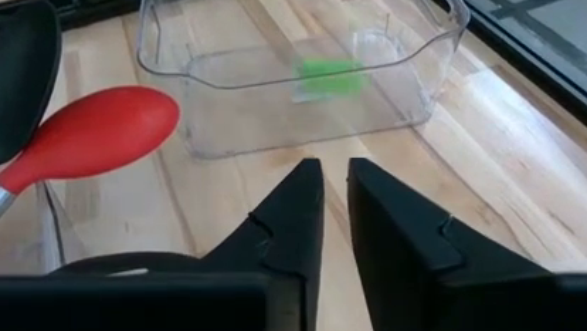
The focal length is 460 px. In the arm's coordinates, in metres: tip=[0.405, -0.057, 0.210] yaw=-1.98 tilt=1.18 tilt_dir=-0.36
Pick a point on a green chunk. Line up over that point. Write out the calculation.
Green chunk: at (332, 76)
Going straight down, the gripper lands: below the picture
Gap right in the picture: about -0.002 m
Gap up in the picture: about 0.204 m
Picture right, in the arm's axes = (cos(yaw), sin(yaw)) = (cos(-1.98), sin(-1.98)) = (-0.398, -0.917)
Picture up, in the arm's axes = (-sin(yaw), cos(yaw)) = (0.917, -0.398)
Move = gap right * picture right + gap up * picture up = -0.002 * (-0.398, -0.917) + 0.204 * (0.917, -0.398) = (0.188, -0.079) m
Target = tip + move = (0.405, -0.057) + (0.188, -0.079) = (0.593, -0.136) m
Distance to move = sqrt(0.188^2 + (-0.079)^2) = 0.204 m
Already lined up (within 0.02 m)? 0.204 >= 0.02, so no
